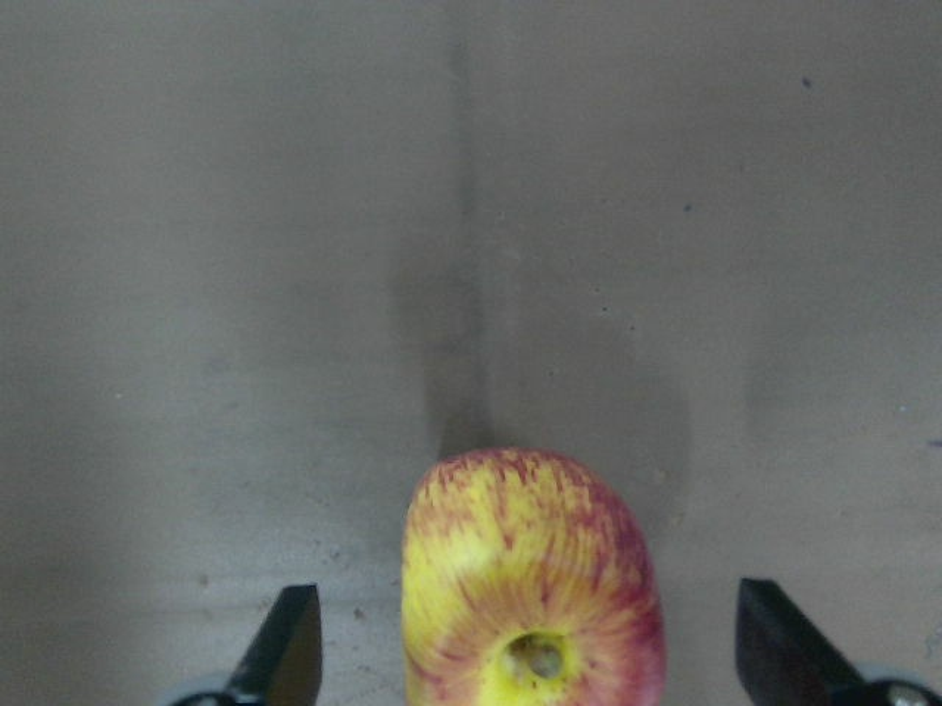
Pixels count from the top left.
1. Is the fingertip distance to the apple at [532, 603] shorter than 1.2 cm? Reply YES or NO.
NO
